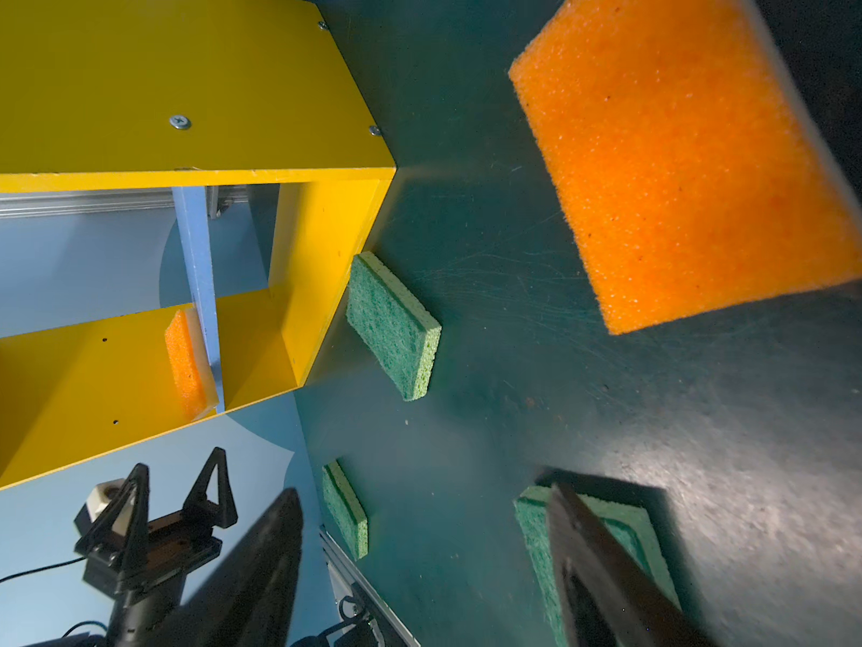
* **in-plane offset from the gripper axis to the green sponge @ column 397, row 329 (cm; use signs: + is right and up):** [-1, -6]
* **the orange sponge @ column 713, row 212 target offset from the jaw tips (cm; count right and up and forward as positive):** [9, 6, 5]
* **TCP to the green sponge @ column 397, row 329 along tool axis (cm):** 18
